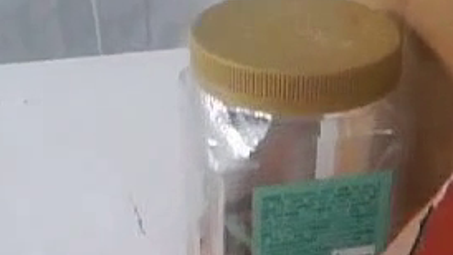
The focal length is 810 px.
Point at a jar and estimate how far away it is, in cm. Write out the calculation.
Pixel: (293, 121)
Endpoints: (191, 179), (397, 172)
Size in pixels = √((397 - 191)² + (179 - 172)²) = 206 px
Real size ≈ 9.2 cm
Depth = focal length · real size / size in pixels = 810 · 9.2 / 206 = 36.2 cm
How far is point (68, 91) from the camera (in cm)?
66.6
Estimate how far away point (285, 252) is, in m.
0.361
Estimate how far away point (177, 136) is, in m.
0.602
